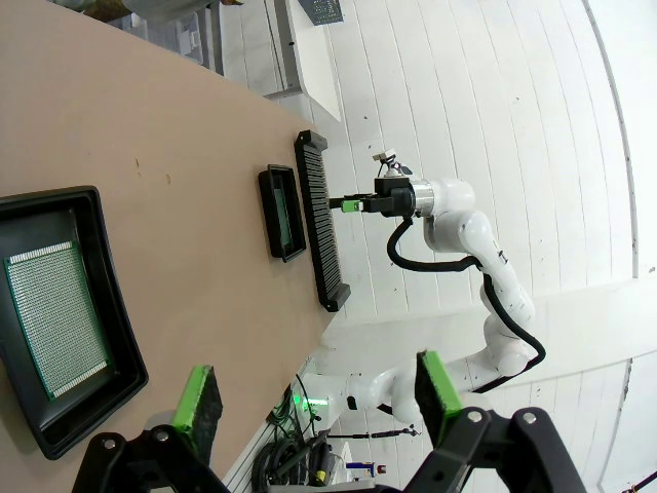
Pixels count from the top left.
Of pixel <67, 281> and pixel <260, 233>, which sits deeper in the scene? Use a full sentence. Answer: Given pixel <67, 281> and pixel <260, 233>, the farther one from the lens is pixel <260, 233>.
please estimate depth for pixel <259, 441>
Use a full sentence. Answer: The camera is separated from pixel <259, 441> by 0.834 metres.
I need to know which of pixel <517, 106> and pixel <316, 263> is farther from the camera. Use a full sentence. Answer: Comparing pixel <517, 106> with pixel <316, 263>, the object at greater depth is pixel <517, 106>.
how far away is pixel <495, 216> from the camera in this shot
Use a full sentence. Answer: The range from the camera to pixel <495, 216> is 1.924 metres.
